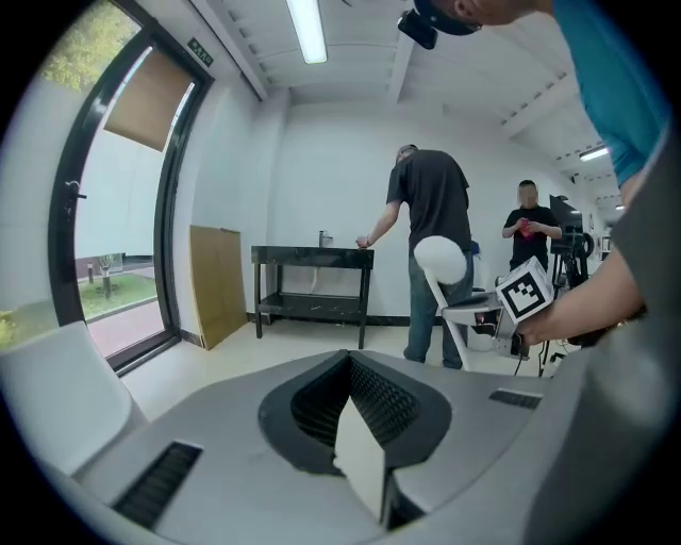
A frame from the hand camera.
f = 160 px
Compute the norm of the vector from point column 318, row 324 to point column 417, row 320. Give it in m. 1.21
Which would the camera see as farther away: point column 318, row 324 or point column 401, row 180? point column 318, row 324
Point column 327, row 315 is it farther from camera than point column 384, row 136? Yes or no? No
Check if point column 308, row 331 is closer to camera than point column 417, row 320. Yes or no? No
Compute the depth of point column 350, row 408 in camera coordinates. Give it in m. 0.73
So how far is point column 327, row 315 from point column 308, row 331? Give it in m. 0.48
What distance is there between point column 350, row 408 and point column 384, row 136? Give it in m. 2.50
